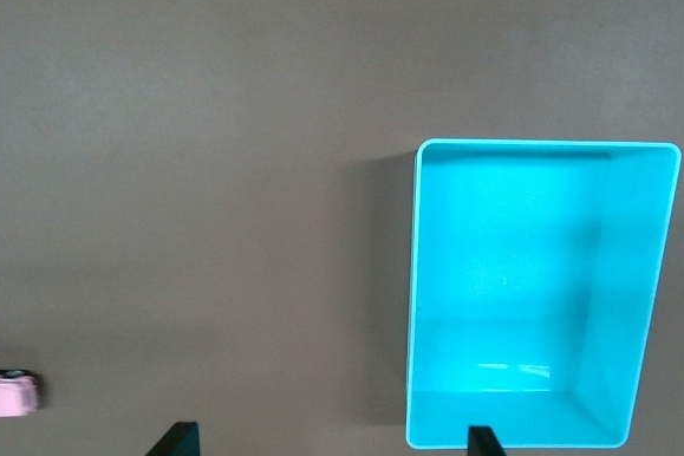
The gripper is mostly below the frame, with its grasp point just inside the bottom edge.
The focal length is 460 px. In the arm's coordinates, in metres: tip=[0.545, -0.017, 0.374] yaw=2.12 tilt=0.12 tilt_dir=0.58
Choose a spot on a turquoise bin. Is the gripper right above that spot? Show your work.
Turquoise bin: at (539, 236)
Going straight down, the gripper lands at: (354, 243)
Gap right in the image: about 0.214 m
Gap up in the image: about 0.005 m
Image right, in the arm's axes = (cos(yaw), sin(yaw)) = (cos(2.12), sin(2.12)) = (-0.522, 0.853)
Image up, in the arm's axes = (-sin(yaw), cos(yaw)) = (-0.853, -0.522)
Move = gap right * image right + gap up * image up = 0.214 * (-0.522, 0.853) + 0.005 * (-0.853, -0.522) = (-0.116, 0.180) m
Target = tip + move = (0.545, -0.017) + (-0.116, 0.180) = (0.429, 0.163) m
Length of the move = sqrt((-0.116)^2 + 0.180^2) = 0.214 m
Lined up (within 0.02 m)? 0.214 >= 0.02, so no
